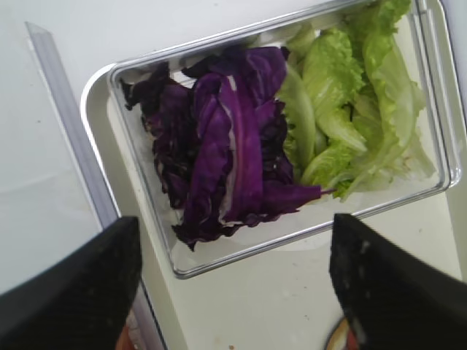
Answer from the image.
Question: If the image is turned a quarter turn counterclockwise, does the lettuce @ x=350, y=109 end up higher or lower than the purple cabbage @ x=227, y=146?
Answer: higher

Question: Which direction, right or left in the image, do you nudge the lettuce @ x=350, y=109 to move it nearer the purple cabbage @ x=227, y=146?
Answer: left

